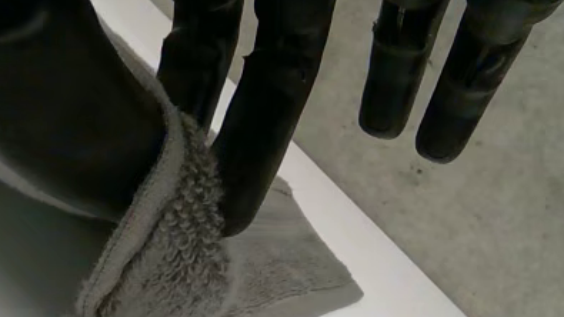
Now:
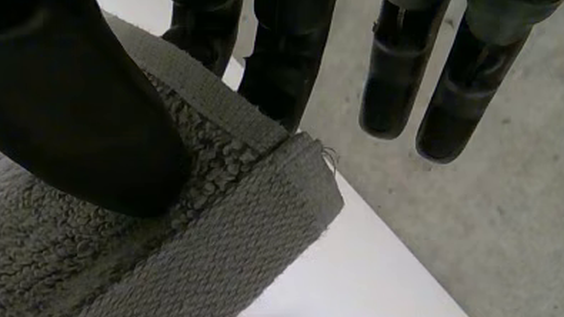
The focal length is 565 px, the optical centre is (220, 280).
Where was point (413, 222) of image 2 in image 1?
[405, 228]
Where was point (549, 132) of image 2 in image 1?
[514, 151]
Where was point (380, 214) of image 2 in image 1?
[377, 223]
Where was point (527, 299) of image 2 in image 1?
[503, 288]
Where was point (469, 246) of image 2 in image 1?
[453, 247]
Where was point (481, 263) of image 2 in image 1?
[464, 261]
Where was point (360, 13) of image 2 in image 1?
[352, 53]
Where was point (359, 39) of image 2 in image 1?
[352, 75]
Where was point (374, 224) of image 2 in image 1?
[374, 232]
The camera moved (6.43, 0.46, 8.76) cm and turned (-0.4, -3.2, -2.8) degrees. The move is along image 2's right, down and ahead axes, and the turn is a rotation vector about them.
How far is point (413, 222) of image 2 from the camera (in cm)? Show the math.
Match in image 1: (405, 228)
Lens distortion: small
Corrected for the turn = (405, 228) rotated by (0.4, 3.2, 2.8) degrees = (443, 233)
Shift in x = 443 - 413 = 30 px
Pixels from centre = 443 - 220 = 223 px
Depth = (focal length * move right - pixels from centre * move ahead) / shift = (565 * 6.43 - 223 * 8.76) / 30 = (3632.95 - 1953.48) / 30 = 1679.47 / 30 = 56.0 cm
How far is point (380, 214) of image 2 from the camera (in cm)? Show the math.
Match in image 1: (377, 223)
Lens distortion: small
Corrected for the turn = (377, 223) rotated by (0.4, 3.2, 2.8) degrees = (414, 227)
Shift in x = 414 - 380 = 34 px
Pixels from centre = 414 - 220 = 194 px
Depth = (focal length * move right - pixels from centre * move ahead) / shift = (565 * 6.43 - 194 * 8.76) / 34 = (3632.95 - 1699.44) / 34 = 1933.51 / 34 = 56.9 cm
